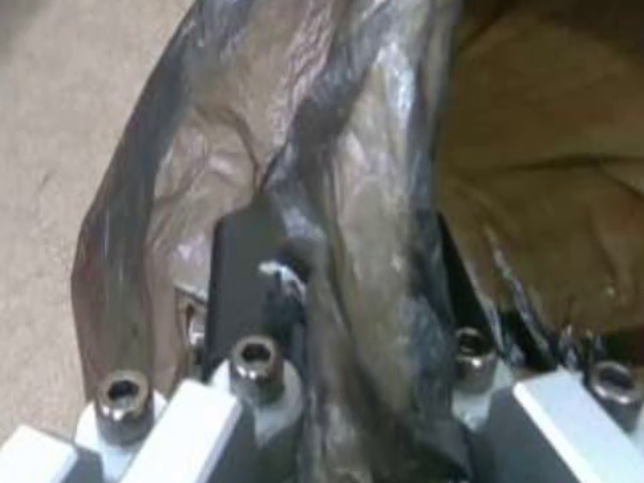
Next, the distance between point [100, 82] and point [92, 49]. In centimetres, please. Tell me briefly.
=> About 4.2 cm, straight-line.
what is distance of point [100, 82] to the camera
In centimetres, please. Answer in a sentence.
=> That's 61.5 cm.
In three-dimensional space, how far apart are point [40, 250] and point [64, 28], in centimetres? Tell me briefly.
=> Best guess: 23.1 cm.
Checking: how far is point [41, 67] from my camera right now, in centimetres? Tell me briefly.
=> 61.8 cm from the camera.
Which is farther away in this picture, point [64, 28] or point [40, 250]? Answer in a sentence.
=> The more distant is point [64, 28].
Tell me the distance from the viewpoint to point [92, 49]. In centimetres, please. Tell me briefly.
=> Approximately 63.8 cm.
